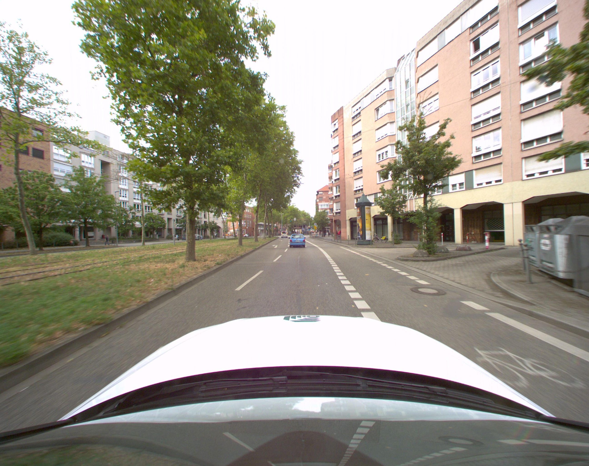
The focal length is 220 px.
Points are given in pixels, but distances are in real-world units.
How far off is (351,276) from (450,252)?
8655mm

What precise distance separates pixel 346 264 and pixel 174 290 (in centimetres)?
715

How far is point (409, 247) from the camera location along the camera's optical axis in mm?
17814

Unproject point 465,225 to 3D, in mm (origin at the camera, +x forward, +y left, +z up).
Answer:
(21389, -16231, 595)

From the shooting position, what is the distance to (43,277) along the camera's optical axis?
7.67 metres

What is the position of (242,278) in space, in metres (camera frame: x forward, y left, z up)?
(7.37, 1.89, -1.54)

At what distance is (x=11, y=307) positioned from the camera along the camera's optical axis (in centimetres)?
395

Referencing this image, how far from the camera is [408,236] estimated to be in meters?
27.3

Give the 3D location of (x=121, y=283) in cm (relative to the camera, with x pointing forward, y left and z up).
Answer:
(582, 469, -134)

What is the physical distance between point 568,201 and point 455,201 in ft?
21.3

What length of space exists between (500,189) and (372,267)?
50.3 feet

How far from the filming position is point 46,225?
26289mm

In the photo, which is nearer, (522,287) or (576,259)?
(576,259)

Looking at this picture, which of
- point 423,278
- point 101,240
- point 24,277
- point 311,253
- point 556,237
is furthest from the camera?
point 101,240

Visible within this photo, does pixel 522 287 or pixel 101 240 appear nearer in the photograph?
pixel 522 287

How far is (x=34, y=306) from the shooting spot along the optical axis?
155 inches

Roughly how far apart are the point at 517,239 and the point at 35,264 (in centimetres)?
2168

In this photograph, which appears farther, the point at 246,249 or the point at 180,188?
the point at 246,249

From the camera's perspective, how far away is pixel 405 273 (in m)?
7.91

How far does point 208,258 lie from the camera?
11.7 meters

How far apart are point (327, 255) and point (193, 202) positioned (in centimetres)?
838

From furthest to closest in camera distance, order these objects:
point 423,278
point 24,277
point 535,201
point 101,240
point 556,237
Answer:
point 101,240 → point 535,201 → point 24,277 → point 423,278 → point 556,237

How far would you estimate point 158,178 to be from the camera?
28.3 ft
